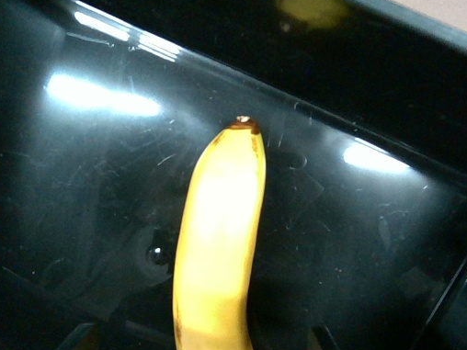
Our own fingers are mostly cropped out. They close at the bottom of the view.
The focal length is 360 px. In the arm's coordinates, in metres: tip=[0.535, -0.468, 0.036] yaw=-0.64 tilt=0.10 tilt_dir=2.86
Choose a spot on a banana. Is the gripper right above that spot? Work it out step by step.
Banana: pixel (218, 289)
Going straight down, the gripper lands at: (203, 345)
Gap right in the image ≈ 0.008 m
Gap up in the image ≈ 0.026 m
Image right, in the arm's axes = (cos(yaw), sin(yaw)) = (cos(-0.64), sin(-0.64)) = (0.802, -0.597)
Image up, in the arm's axes = (-sin(yaw), cos(yaw)) = (0.597, 0.802)
Move = gap right × image right + gap up × image up = 0.008 × (0.802, -0.597) + 0.026 × (0.597, 0.802) = (0.022, 0.016) m
Target = tip + move = (0.535, -0.468) + (0.022, 0.016) = (0.557, -0.452) m
Length of the move = √(0.022² + 0.016²) = 0.027 m
Lined up (within 0.02 m)? 0.027 ≥ 0.02, so no
